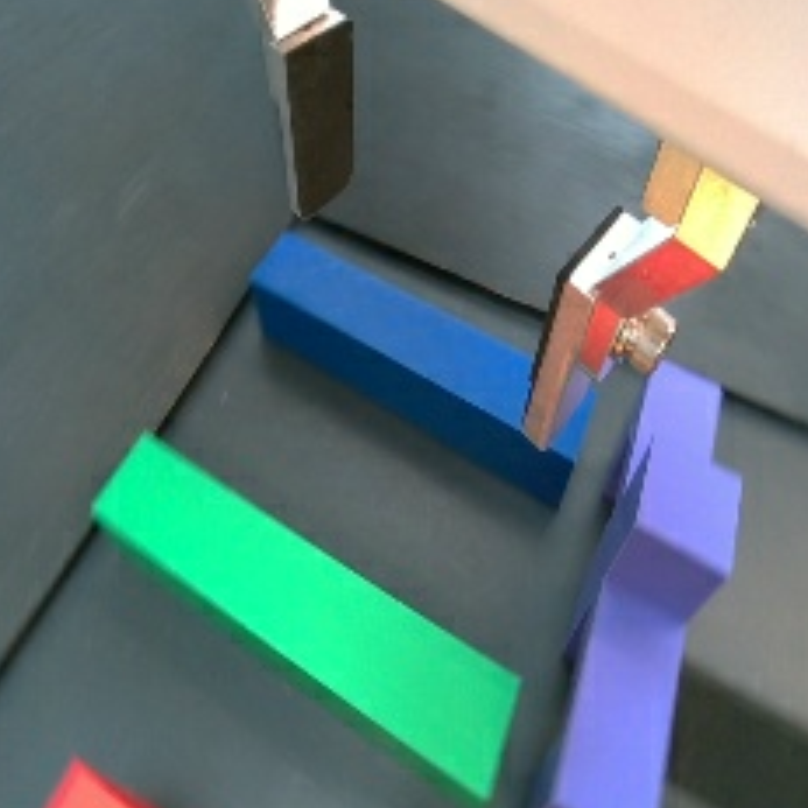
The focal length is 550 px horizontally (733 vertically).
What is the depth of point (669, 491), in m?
0.18
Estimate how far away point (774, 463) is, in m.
0.30
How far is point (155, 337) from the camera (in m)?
0.32
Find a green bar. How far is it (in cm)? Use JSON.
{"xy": [442, 697], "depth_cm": 21.4}
